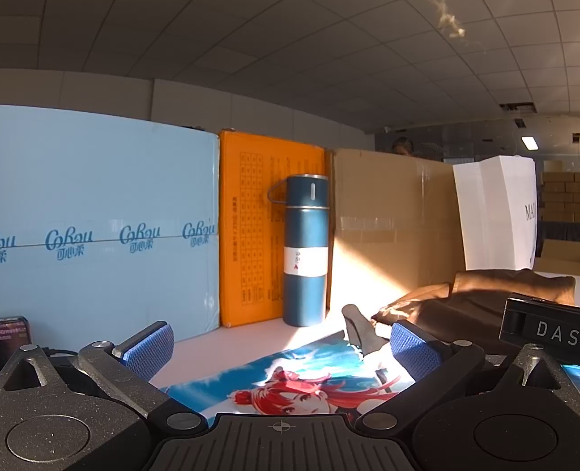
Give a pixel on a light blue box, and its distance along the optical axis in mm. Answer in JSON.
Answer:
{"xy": [66, 221], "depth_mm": 281}

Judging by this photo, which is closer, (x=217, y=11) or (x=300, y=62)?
(x=217, y=11)

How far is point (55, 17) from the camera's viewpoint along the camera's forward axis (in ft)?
6.129

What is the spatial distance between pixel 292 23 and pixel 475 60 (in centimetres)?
198.1

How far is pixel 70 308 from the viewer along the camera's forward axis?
28.2 cm

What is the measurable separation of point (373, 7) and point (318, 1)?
17.84 inches

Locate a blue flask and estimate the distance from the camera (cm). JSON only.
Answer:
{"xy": [305, 247], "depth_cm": 47.0}

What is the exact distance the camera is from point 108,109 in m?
3.323

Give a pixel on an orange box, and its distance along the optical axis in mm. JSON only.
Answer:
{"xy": [255, 225], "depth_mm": 490}

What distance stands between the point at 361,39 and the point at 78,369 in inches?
135.86

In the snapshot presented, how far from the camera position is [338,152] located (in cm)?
54.9

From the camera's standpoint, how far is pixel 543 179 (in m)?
3.560

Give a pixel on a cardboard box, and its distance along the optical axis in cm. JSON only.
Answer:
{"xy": [393, 225], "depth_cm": 58.9}

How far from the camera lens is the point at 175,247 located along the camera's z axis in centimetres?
39.2

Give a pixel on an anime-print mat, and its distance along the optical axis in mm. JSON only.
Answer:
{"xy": [303, 387], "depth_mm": 294}

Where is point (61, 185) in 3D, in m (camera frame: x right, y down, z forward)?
(-0.227, -0.051, 0.275)

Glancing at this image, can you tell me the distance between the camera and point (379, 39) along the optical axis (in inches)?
109.47

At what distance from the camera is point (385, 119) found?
5.287m

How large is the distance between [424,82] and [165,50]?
308.0 cm

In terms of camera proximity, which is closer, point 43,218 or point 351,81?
point 43,218

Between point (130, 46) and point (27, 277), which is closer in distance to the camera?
point (27, 277)

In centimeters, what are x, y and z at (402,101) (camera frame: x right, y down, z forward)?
(162.1, -193.9, 437.0)
